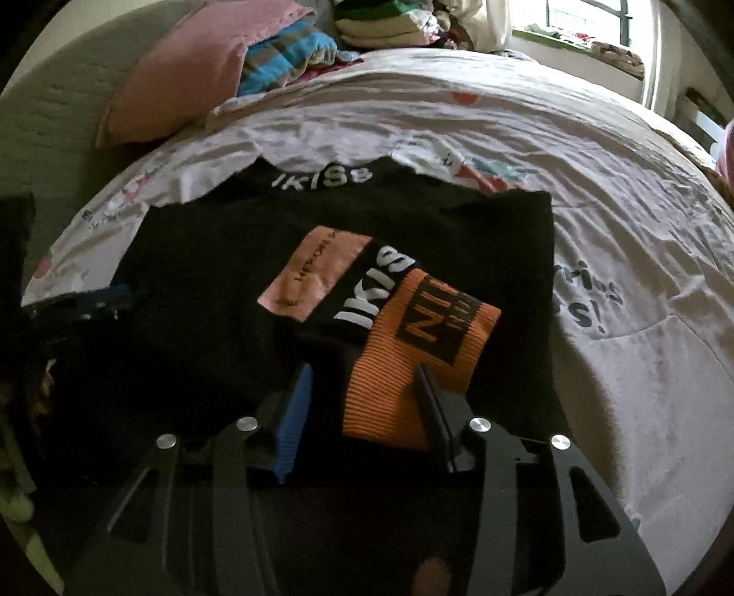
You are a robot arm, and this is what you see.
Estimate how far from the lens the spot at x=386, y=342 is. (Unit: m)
0.123 meters
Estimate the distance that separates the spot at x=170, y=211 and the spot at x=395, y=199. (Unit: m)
0.249 meters
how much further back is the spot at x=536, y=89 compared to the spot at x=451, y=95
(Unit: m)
0.117 meters
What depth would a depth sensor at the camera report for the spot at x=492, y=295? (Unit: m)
0.133 meters
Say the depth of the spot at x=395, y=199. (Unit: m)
0.200 meters
